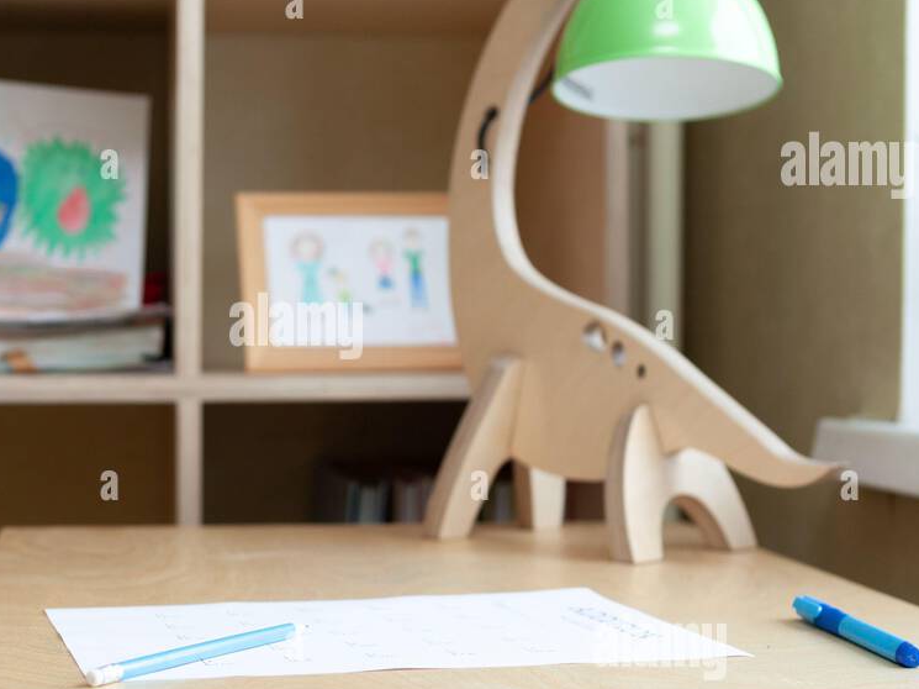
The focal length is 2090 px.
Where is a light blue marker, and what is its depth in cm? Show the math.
Pixel: (189, 655)
Edges: (85, 679), (300, 627)
Apparent span = sqrt((300 - 85)**2 + (679 - 627)**2) = 221 px
Physical span ~ 11.7 cm
Distance from the camera = focal length * physical span / apparent span = 2090 * 11.7 / 221 = 110.6 cm
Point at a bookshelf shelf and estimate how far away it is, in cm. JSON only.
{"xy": [107, 390], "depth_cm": 162.0}
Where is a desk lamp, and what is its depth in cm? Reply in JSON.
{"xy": [575, 342], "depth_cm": 144.6}
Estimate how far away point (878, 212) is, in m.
1.51
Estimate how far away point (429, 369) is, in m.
1.69
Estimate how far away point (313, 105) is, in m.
1.93
